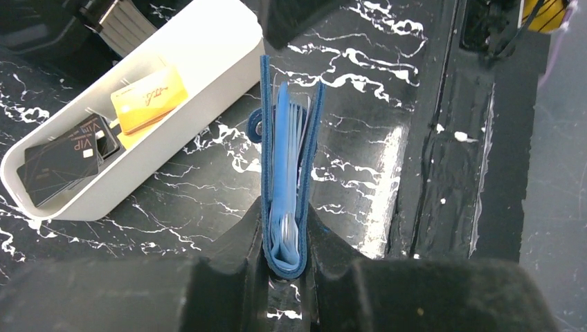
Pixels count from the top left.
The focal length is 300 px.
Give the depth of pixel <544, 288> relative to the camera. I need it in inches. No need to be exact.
14 in
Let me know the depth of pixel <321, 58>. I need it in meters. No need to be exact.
0.43 m
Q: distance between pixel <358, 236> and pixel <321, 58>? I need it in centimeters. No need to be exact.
25 cm
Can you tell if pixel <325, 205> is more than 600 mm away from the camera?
No
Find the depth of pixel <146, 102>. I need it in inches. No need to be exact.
14 in
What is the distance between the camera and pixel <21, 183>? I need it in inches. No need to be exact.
13 in
